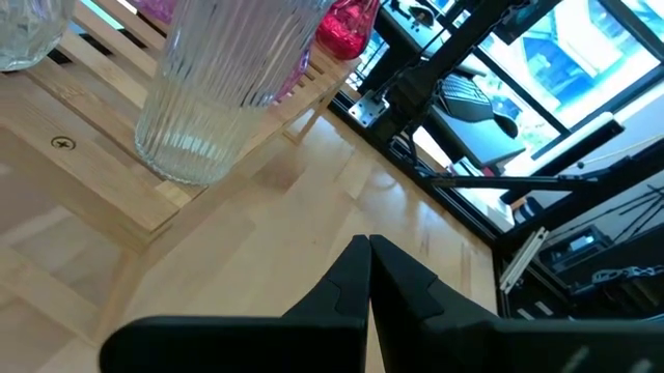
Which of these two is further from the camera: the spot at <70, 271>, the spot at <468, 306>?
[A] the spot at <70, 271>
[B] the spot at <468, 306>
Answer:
[A]
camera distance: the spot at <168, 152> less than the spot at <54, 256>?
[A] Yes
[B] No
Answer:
[A]
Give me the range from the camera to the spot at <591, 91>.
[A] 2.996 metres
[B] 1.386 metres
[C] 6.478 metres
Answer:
[A]
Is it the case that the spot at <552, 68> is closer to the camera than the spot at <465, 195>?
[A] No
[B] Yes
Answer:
[A]
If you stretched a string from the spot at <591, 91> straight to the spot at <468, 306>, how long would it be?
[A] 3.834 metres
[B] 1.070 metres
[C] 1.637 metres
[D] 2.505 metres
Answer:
[A]
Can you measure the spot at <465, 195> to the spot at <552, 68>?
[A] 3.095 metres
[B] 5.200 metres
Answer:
[A]
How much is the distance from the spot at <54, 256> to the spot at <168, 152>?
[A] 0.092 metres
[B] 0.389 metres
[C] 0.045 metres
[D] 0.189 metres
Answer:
[D]
